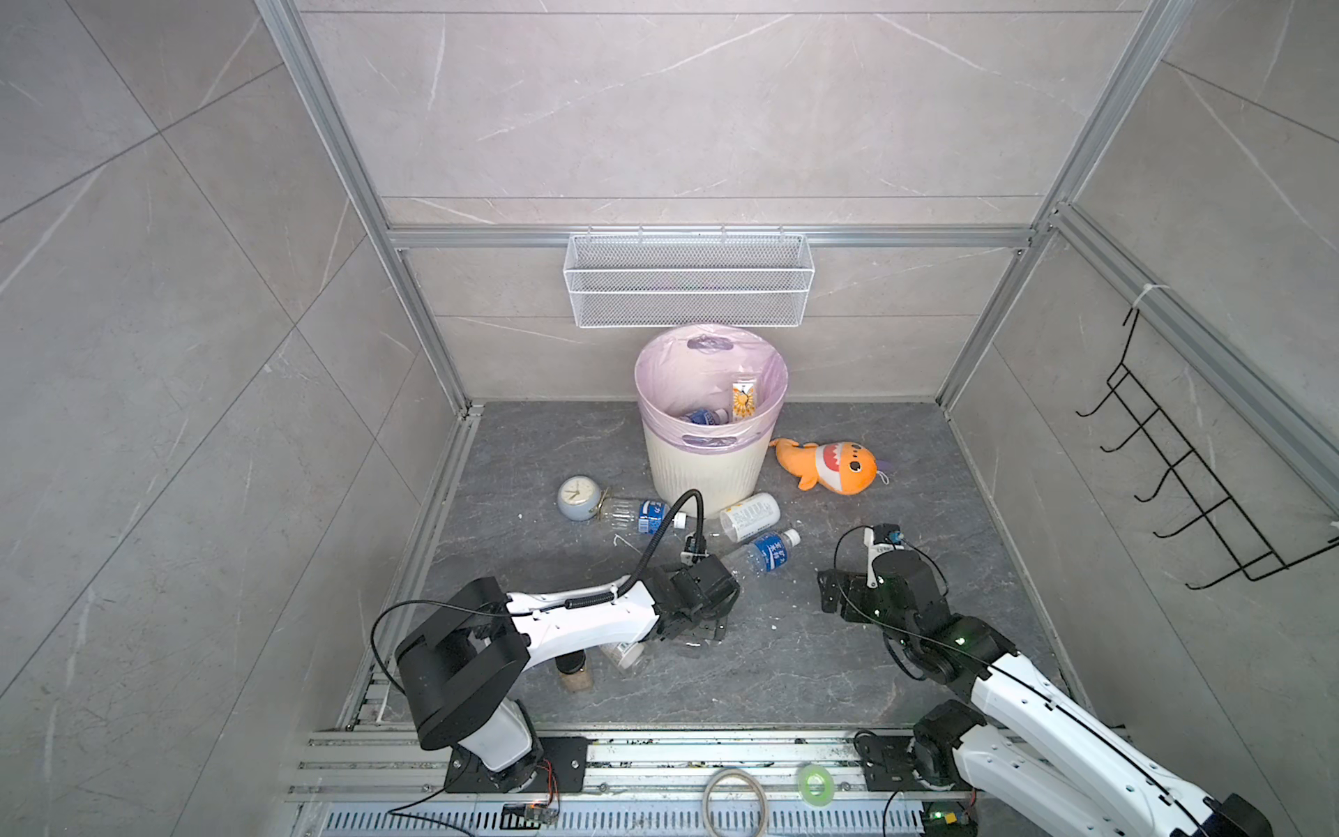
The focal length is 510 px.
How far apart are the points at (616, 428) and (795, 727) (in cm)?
69.7
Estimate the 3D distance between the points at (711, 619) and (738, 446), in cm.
27.4
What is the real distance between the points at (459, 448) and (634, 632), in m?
0.780
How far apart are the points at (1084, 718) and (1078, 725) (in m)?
0.013
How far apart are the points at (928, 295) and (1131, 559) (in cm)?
57.7
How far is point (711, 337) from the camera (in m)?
0.957
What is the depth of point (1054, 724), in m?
0.491
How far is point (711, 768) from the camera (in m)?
0.763
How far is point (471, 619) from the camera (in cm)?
49.4
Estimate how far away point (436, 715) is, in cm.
43.0
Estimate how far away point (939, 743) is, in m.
0.654
